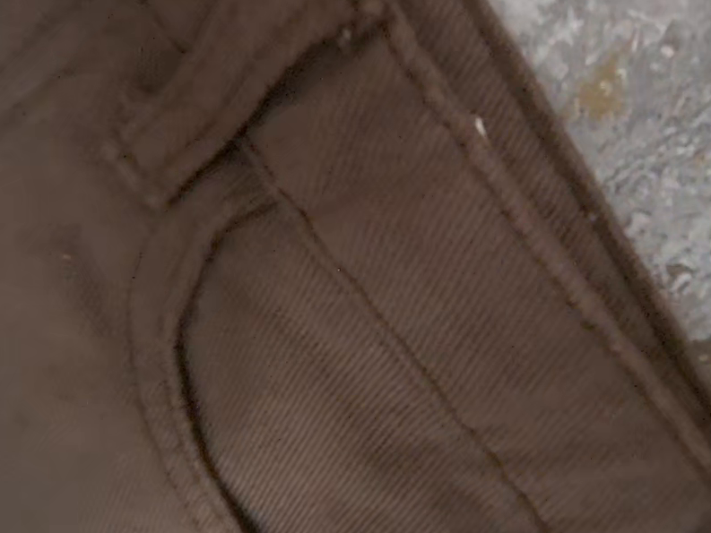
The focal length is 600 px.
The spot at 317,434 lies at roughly 11.1cm from the camera.
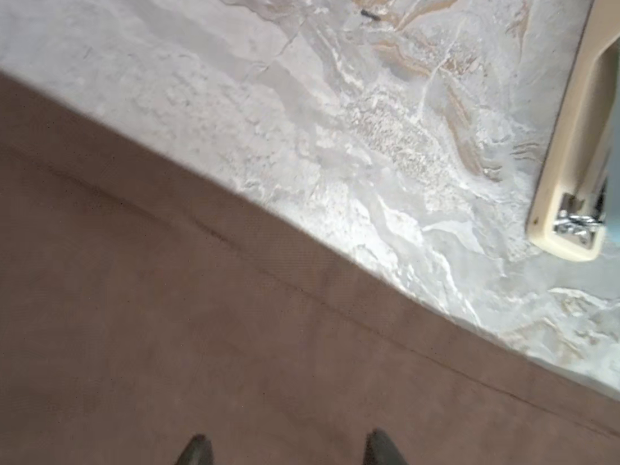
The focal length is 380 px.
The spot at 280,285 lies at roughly 18.2cm from the camera.
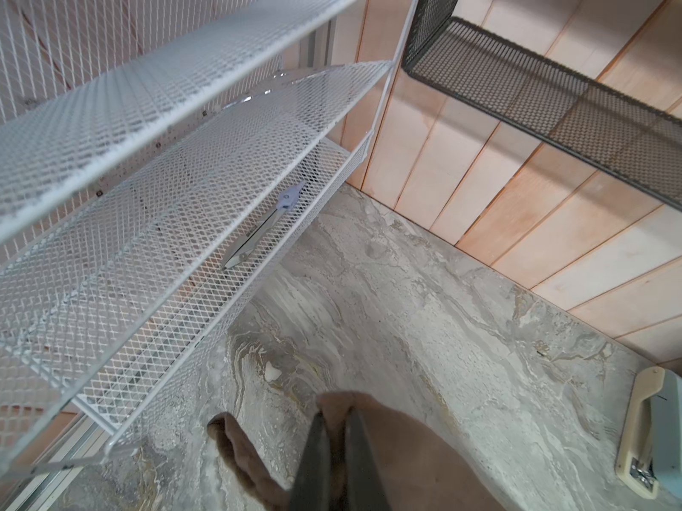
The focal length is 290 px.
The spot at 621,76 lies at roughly 27.1cm from the camera.
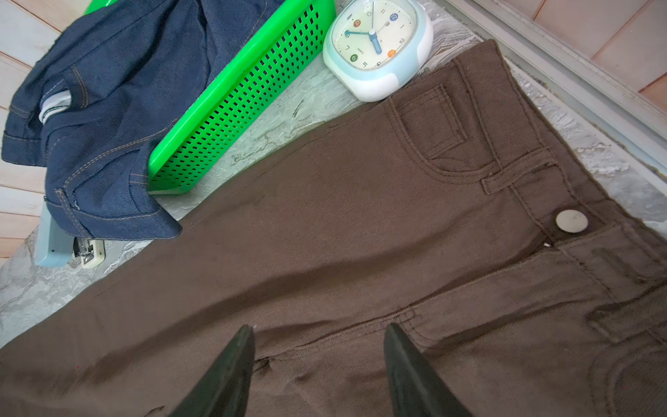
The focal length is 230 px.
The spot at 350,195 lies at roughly 23.6cm from the camera.
